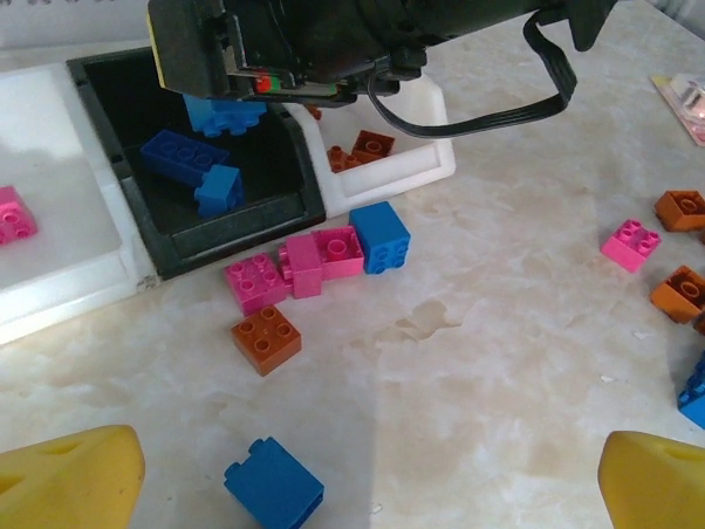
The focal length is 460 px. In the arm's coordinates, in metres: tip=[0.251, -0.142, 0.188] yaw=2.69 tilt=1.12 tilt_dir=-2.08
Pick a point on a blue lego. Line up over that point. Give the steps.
Blue lego: pixel (272, 485)
Going straight down, the gripper lands: below the picture
Gap right in the picture: about -0.029 m
Gap up in the picture: about 0.029 m
Picture right, in the arm's axes = (cos(yaw), sin(yaw)) = (cos(2.69), sin(2.69)) = (-0.900, 0.436)
Picture up, in the arm's axes = (-sin(yaw), cos(yaw)) = (-0.436, -0.900)
Move = gap right * picture right + gap up * picture up = -0.029 * (-0.900, 0.436) + 0.029 * (-0.436, -0.900) = (0.013, -0.039) m
New position = tip + move = (0.251, -0.142) + (0.013, -0.039) = (0.264, -0.181) m
Distance to move = sqrt(0.013^2 + (-0.039)^2) = 0.041 m
Lined up to begin with (within 0.02 m)? 0.041 >= 0.02, so no
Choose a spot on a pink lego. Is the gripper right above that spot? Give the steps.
Pink lego: pixel (630, 245)
Going straight down, the gripper lands: below the picture
Gap right in the picture: about 0.226 m
Gap up in the picture: about 0.220 m
Picture right, in the arm's axes = (cos(yaw), sin(yaw)) = (cos(2.69), sin(2.69)) = (-0.900, 0.436)
Picture up, in the arm's axes = (-sin(yaw), cos(yaw)) = (-0.436, -0.900)
Move = gap right * picture right + gap up * picture up = 0.226 * (-0.900, 0.436) + 0.220 * (-0.436, -0.900) = (-0.299, -0.099) m
New position = tip + move = (0.251, -0.142) + (-0.299, -0.099) = (-0.048, -0.241) m
Distance to move = sqrt((-0.299)^2 + (-0.099)^2) = 0.315 m
Lined up (within 0.02 m)? 0.315 >= 0.02, so no
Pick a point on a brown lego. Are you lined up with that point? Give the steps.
Brown lego: pixel (266, 338)
Going straight down, the gripper lands: below the picture
Gap right in the picture: about -0.044 m
Gap up in the picture: about 0.114 m
Picture right, in the arm's axes = (cos(yaw), sin(yaw)) = (cos(2.69), sin(2.69)) = (-0.900, 0.436)
Picture up, in the arm's axes = (-sin(yaw), cos(yaw)) = (-0.436, -0.900)
Move = gap right * picture right + gap up * picture up = -0.044 * (-0.900, 0.436) + 0.114 * (-0.436, -0.900) = (-0.010, -0.122) m
New position = tip + move = (0.251, -0.142) + (-0.010, -0.122) = (0.241, -0.264) m
Distance to move = sqrt((-0.010)^2 + (-0.122)^2) = 0.122 m
Lined up (within 0.02 m)? 0.122 >= 0.02, so no
